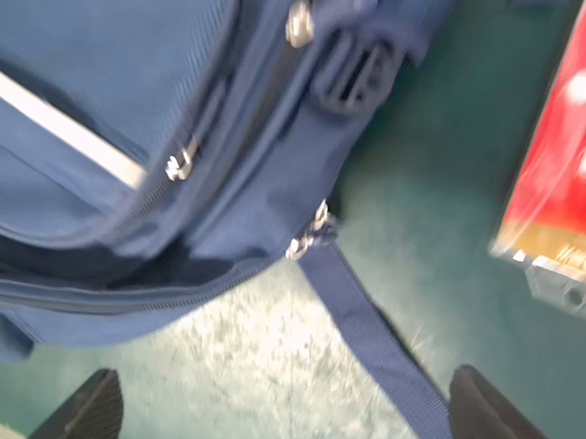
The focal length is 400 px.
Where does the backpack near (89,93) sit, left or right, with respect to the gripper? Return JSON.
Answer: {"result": "left"}
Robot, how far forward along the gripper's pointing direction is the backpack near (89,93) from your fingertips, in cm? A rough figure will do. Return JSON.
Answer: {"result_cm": 10}
